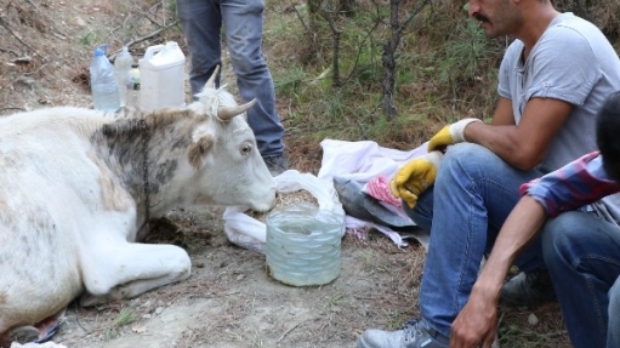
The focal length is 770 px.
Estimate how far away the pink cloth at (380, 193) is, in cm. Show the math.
Edges: (363, 186), (403, 212)
Physical span ≈ 29.1 cm
Apparent span = √((403 - 363)² + (212 - 186)²) = 48 px
Depth = focal length · physical span / apparent span = 770 · 29.1 / 48 = 466.8 cm
